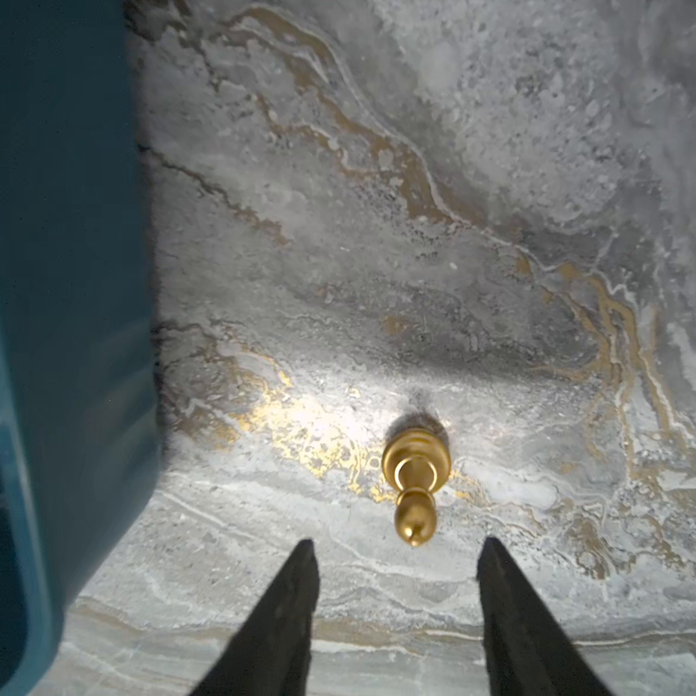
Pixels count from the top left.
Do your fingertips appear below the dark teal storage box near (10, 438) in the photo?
Yes.
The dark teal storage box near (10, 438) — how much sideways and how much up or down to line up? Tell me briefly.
8.0 centimetres left and 3.6 centimetres up.
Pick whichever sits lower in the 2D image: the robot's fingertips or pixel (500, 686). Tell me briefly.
In the 2D image, pixel (500, 686) appears lower than the robot's fingertips.
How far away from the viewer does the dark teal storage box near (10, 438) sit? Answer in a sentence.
I'd say 7.9 centimetres.
